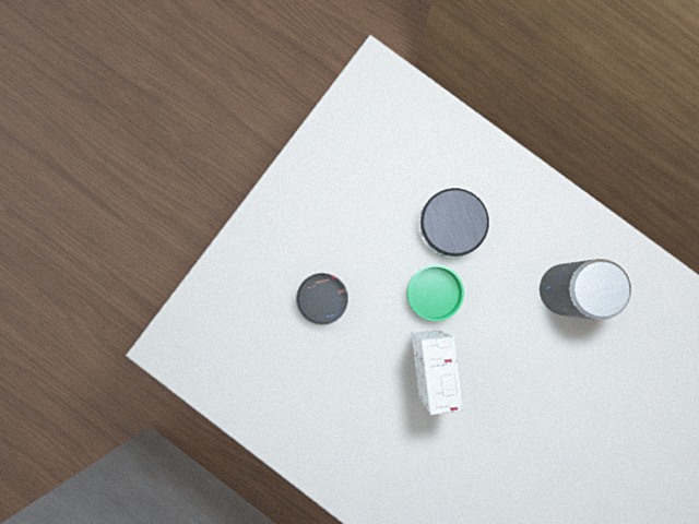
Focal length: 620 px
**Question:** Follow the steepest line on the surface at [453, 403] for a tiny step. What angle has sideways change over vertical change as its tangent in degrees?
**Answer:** Approx. 90 deg

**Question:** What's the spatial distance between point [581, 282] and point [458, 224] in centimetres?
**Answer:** Approx. 16.3 cm

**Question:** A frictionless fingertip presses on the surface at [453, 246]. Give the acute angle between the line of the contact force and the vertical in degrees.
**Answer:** Approx. 0 deg

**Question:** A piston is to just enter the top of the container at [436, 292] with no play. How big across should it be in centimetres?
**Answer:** Approx. 6.4 cm

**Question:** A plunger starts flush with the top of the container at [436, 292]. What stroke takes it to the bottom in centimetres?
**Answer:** Approx. 2.5 cm

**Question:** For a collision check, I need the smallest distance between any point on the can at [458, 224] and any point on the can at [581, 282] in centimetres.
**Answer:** Approx. 8.9 cm

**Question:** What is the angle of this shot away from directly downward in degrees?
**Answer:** Approx. 3 deg

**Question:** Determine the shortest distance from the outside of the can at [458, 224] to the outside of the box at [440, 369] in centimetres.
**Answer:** Approx. 9.2 cm

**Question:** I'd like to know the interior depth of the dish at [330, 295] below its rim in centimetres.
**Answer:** Approx. 1.8 cm

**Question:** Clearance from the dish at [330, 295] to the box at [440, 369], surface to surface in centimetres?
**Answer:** Approx. 8.8 cm

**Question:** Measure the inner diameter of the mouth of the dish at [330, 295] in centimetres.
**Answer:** Approx. 6.1 cm

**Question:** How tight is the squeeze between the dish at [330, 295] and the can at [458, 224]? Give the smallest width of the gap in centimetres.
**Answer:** Approx. 11.4 cm

